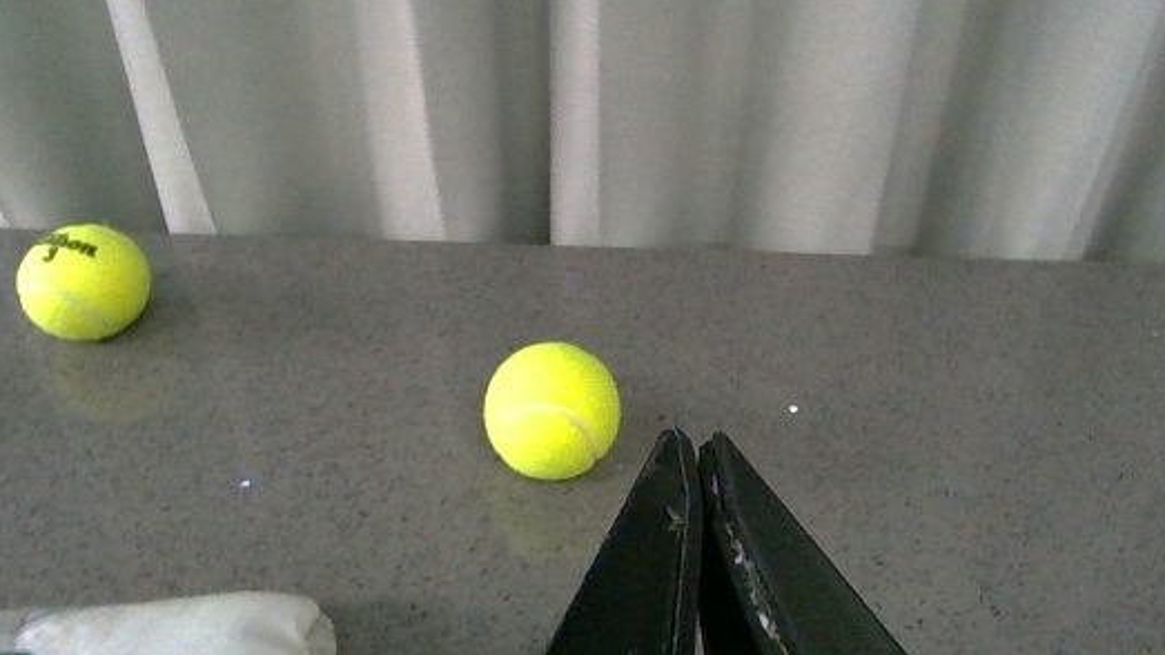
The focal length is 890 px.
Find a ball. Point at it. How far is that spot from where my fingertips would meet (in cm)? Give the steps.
Where the fingertips would meet: pixel (671, 457), depth ≈ 10.0 cm
Ball: pixel (553, 402), depth ≈ 42.5 cm
Ahead = object depth - fingertip depth = 42.5 - 10.0 = 32.5 cm
Right of the fingertips ≈ -3.1 cm
Down from the fingertips ≈ 4.6 cm
Straight-line distance = √(ahead² + right² + down²) = √(32.5² + (-3.1)² + 4.6²) = 33.0 cm
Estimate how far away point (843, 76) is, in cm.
58.2
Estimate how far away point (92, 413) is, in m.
0.49
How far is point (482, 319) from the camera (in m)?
0.58
